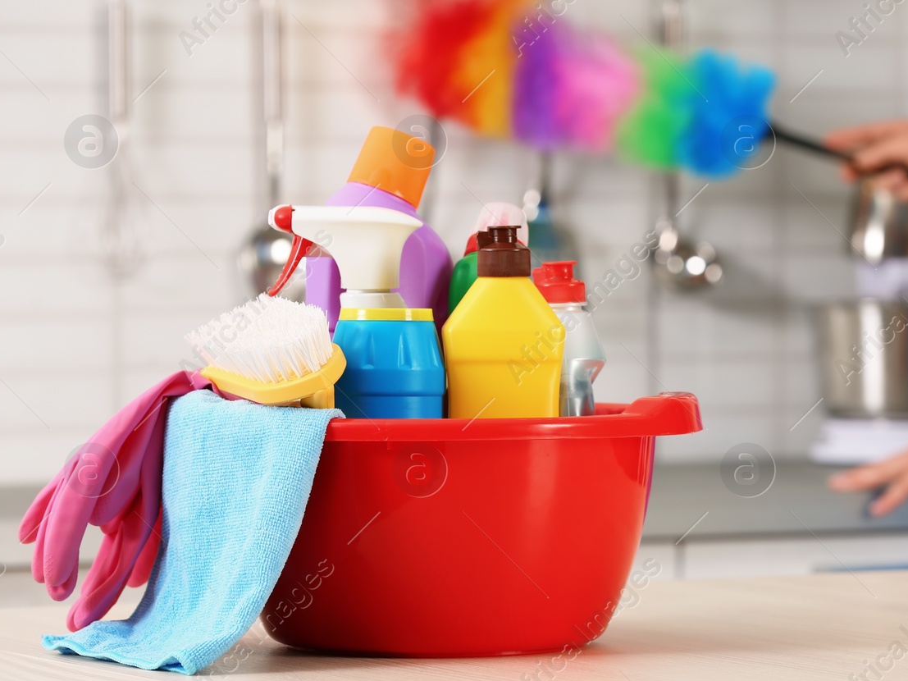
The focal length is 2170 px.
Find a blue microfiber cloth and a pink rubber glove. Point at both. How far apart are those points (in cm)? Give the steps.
Blue microfiber cloth: at (216, 531), depth ≈ 147.2 cm
Pink rubber glove: at (105, 505), depth ≈ 149.3 cm
Offset in the image plane ≈ 8.1 cm
Depth offset = 149.3 − 147.2 = 2.1 cm
Total distance = √(offset in the image plane² + depth offset²) = √(8.1² + 2.1²) = 8.4 cm
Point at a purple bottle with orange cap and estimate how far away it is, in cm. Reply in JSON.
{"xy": [398, 190], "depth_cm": 157.7}
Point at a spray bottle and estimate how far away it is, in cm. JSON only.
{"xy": [371, 308], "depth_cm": 151.5}
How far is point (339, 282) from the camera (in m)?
1.59
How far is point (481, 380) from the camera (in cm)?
151.3
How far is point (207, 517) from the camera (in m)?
1.48
